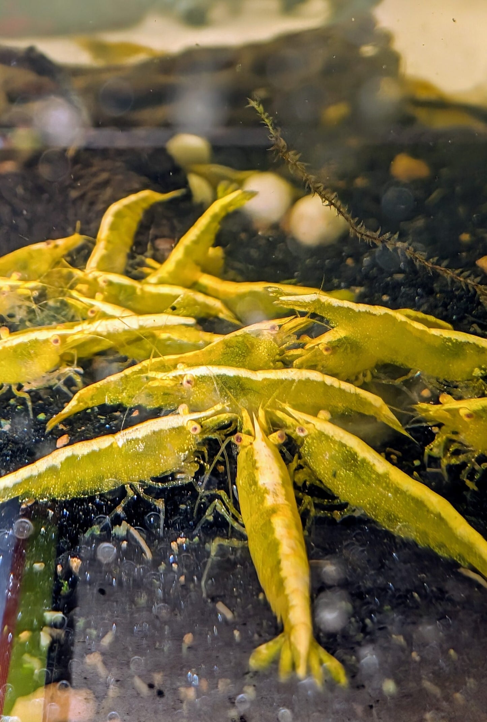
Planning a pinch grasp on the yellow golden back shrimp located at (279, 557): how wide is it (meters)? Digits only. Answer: 0.004
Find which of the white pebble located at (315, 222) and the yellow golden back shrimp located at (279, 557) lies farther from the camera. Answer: white pebble
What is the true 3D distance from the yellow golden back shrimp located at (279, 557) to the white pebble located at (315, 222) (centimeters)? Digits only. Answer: 3.7
